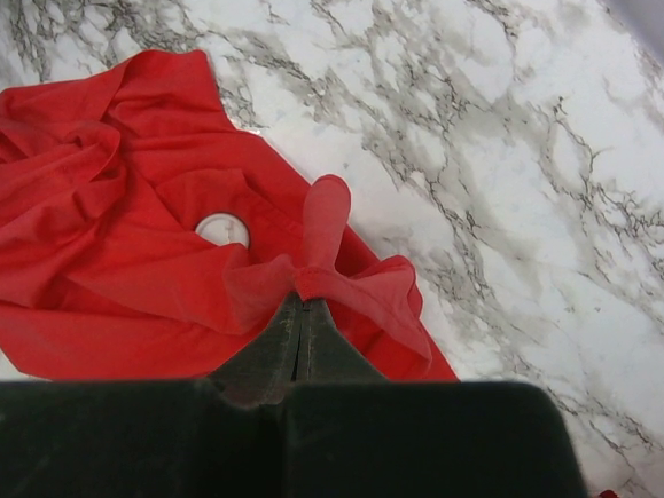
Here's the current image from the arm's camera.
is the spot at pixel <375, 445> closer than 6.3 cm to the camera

Yep

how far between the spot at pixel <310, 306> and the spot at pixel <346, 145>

258 mm

